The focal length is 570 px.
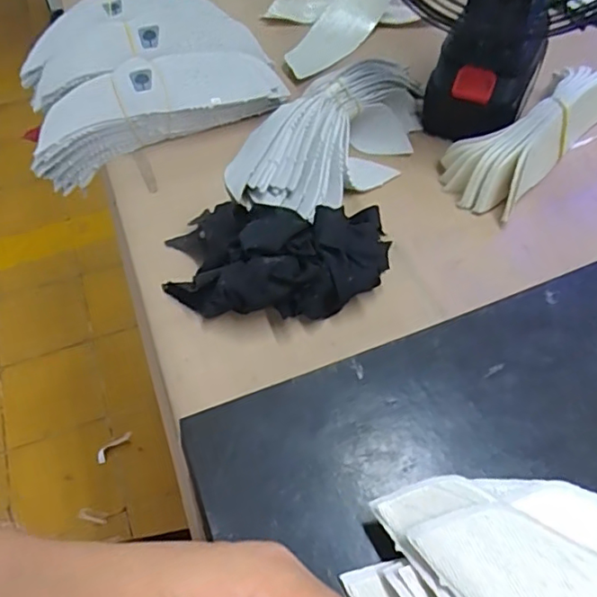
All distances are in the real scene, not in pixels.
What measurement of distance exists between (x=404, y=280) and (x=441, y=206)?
0.082m

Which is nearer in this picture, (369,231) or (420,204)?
(369,231)

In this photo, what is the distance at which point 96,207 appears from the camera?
1.543 m

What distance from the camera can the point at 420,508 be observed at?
255 millimetres

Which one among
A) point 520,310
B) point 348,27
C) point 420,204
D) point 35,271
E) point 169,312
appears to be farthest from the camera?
point 35,271

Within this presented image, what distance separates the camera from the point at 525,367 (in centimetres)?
32.6

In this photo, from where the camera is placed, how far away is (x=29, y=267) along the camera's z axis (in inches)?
54.64

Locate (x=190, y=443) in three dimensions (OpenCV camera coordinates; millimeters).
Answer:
(-58, 77, 304)

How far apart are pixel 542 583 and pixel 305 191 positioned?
28.7cm

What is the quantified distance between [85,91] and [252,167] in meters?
0.158

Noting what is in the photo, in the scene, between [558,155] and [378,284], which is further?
[558,155]

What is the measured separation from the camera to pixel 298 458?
297mm

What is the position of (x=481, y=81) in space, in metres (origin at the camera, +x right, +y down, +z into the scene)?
(0.140, -0.166, 0.439)

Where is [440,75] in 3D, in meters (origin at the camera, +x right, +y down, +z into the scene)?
(0.113, -0.177, 0.455)

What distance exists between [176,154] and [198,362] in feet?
0.679

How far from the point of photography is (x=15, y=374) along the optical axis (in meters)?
1.197

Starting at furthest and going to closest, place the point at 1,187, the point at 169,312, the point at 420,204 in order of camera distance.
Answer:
the point at 1,187 > the point at 420,204 > the point at 169,312

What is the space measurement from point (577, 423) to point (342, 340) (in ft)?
0.460

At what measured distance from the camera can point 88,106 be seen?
458 mm

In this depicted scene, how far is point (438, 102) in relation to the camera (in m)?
0.467

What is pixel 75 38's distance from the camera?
50.7 centimetres

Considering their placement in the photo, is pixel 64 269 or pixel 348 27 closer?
pixel 348 27

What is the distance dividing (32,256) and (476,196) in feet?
4.100
